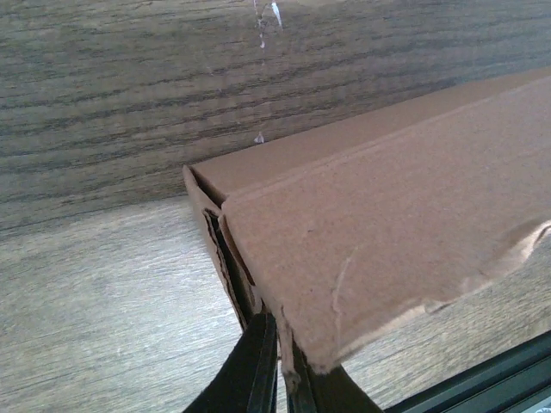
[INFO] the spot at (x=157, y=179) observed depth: 6 inches.
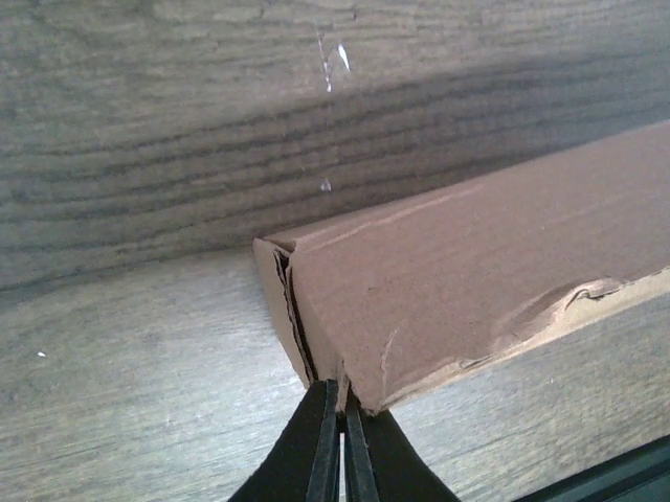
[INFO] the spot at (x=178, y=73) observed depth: 7 inches.
